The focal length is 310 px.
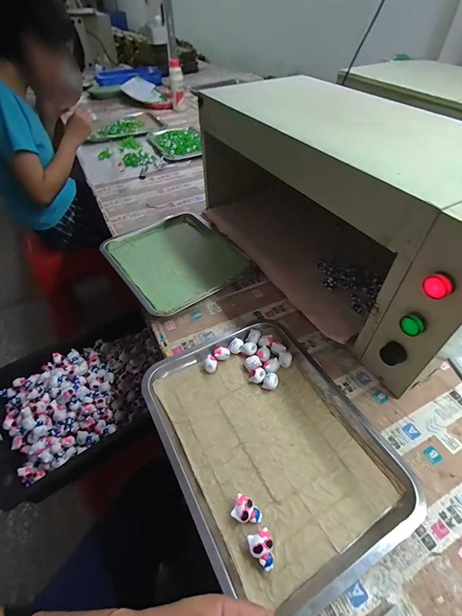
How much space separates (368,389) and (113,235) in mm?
656

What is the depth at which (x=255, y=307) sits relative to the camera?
1.965 ft

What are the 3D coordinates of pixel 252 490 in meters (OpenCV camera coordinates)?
(0.027, 0.228, 0.387)

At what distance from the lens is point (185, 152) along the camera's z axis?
1.149m

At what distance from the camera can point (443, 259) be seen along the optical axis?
0.333m

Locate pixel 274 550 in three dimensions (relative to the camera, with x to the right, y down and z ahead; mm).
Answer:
(49, 270, 345)

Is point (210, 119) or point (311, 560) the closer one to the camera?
point (311, 560)

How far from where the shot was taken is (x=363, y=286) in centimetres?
61.2

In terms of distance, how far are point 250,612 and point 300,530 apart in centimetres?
10.9

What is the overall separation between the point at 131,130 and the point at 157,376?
129.6 centimetres

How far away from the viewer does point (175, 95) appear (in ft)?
4.987

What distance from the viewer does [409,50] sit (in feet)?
5.923

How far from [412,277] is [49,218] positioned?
3.847ft

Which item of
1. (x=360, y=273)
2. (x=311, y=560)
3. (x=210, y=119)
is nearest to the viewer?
(x=311, y=560)

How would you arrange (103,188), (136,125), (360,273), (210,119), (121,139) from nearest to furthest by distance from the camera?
(360,273) → (210,119) → (103,188) → (121,139) → (136,125)

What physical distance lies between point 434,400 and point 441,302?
0.650 feet

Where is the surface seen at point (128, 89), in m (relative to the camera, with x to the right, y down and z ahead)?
(-0.495, -1.057, 1.496)

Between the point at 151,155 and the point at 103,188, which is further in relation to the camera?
the point at 151,155

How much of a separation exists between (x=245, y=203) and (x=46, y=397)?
0.657 metres

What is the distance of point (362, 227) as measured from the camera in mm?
420

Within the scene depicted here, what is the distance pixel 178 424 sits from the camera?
1.439 ft

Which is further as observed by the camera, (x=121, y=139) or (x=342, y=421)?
(x=121, y=139)

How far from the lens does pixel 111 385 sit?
663 millimetres
